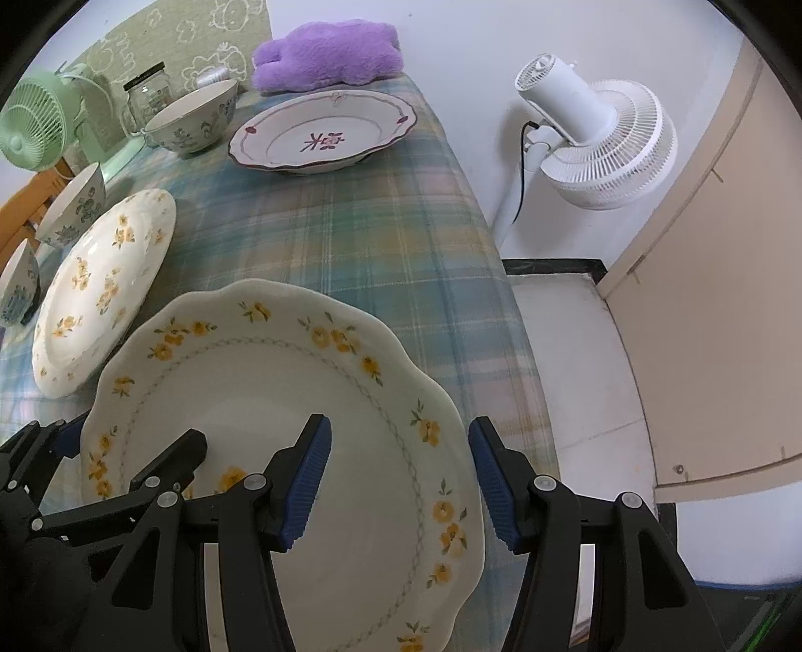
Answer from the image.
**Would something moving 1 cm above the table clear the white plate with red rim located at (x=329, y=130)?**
No.

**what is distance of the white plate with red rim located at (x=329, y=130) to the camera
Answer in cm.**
25.8 cm.

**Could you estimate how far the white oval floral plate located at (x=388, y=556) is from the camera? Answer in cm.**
10.6 cm.

